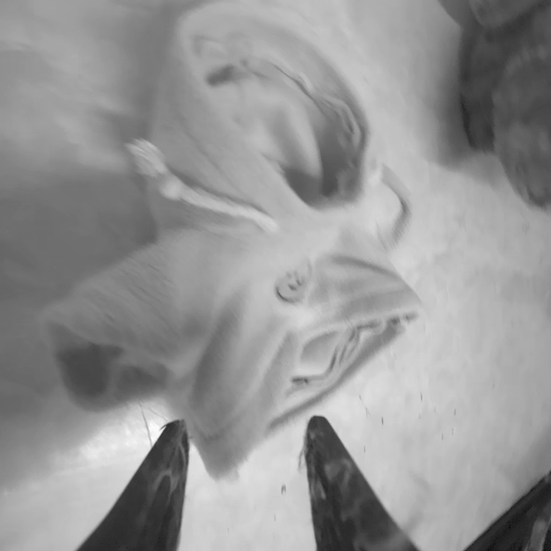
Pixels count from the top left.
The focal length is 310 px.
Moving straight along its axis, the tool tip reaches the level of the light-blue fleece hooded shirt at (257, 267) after four centimetres.
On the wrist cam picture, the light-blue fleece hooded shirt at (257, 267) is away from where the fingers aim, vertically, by three centimetres up.
